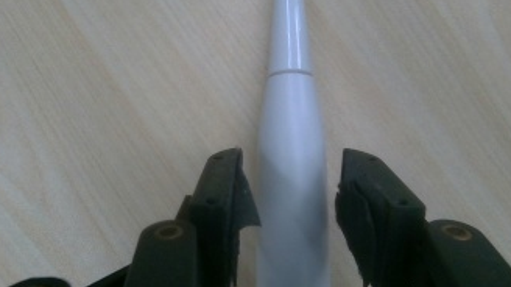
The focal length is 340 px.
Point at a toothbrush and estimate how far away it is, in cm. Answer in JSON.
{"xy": [293, 255], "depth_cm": 8.9}
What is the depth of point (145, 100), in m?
0.132
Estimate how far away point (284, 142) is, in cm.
9.1
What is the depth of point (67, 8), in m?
0.132
